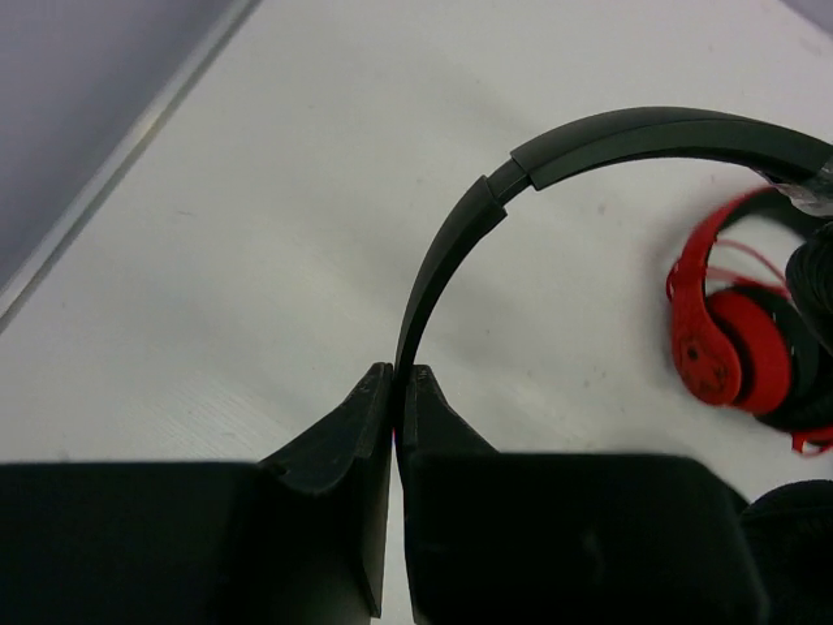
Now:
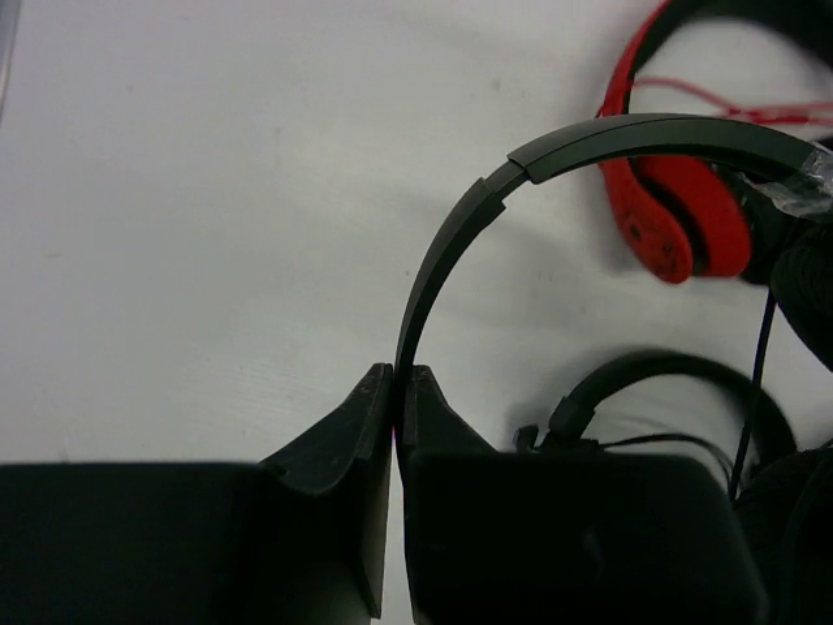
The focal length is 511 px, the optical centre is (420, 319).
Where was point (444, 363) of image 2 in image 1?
[495, 420]
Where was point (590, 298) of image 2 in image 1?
[631, 402]
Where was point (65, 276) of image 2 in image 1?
[185, 235]
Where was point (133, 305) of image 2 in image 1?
[236, 280]
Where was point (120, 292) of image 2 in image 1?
[229, 265]
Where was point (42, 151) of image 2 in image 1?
[213, 128]
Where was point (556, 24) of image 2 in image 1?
[656, 182]
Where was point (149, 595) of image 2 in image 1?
on the gripper
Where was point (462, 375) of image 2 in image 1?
[508, 436]
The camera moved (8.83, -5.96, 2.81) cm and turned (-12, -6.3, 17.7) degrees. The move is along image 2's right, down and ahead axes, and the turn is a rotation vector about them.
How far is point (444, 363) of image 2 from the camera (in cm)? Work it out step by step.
Match in image 1: (495, 420)
Lens distortion: small
Corrected for the turn = (495, 420) rotated by (12, 6.3, -17.7) degrees = (563, 278)
Disparity in x = 563 − 444 = 119 px
Pixels from centre = 563 − 420 = 143 px
Depth = (focal length × move right − pixels from centre × move ahead) / disparity = (511 × 8.83 − 143 × 2.81) / 119 = (4512.13 − 401.83) / 119 = 4110.3 / 119 = 34.5 cm
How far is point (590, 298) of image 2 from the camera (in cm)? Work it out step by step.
Match in image 1: (631, 402)
Lens distortion: small
Corrected for the turn = (631, 402) rotated by (12, 6.3, -17.7) degrees = (699, 217)
Disparity in x = 699 − 590 = 109 px
Pixels from centre = 699 − 420 = 279 px
Depth = (focal length × move right − pixels from centre × move ahead) / disparity = (511 × 8.83 − 279 × 2.81) / 109 = (4512.13 − 783.99) / 109 = 3728.14 / 109 = 34.2 cm
